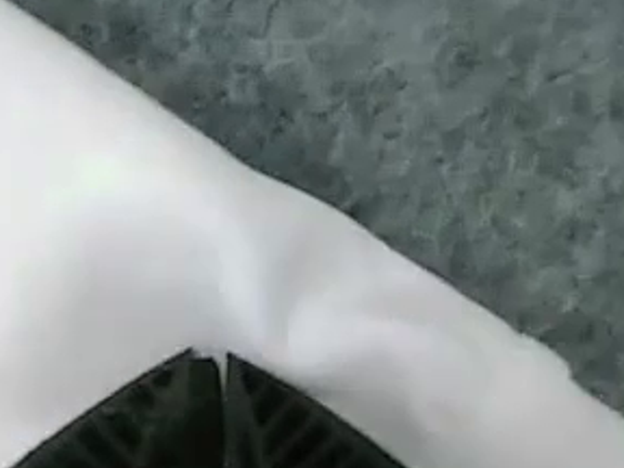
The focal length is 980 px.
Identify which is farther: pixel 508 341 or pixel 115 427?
pixel 508 341

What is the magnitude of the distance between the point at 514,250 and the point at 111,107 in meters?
0.057

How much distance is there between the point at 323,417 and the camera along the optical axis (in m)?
0.117

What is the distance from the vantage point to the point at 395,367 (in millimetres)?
132

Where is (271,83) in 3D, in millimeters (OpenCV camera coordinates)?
(-5, -19, 125)

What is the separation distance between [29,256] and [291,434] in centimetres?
4.0

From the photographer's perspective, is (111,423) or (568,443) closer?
(111,423)

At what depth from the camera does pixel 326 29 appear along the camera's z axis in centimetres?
12.4

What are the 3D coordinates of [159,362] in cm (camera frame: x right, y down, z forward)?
(-2.0, 1.7, 12.9)

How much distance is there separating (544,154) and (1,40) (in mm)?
71

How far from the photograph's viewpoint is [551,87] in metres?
0.130

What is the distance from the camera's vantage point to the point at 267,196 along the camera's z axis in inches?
4.93

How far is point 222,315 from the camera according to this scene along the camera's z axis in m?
0.128

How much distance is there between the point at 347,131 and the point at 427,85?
0.46 inches

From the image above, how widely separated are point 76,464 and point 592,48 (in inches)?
3.22

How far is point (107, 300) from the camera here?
0.125m

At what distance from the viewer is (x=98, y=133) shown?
12.1 centimetres

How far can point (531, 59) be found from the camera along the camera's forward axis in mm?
129

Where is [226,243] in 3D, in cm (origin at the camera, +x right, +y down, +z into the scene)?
(-1.1, 0.1, 12.5)

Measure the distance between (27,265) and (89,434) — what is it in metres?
0.024
